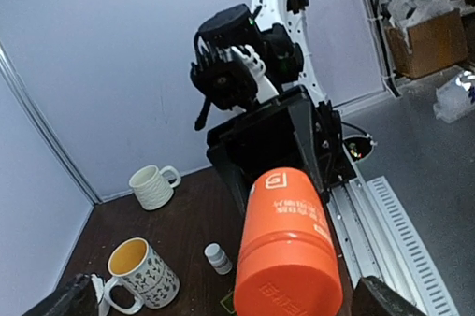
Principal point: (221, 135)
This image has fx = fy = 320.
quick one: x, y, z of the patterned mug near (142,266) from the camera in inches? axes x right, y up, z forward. (-5.2, -8.6, 19.0)
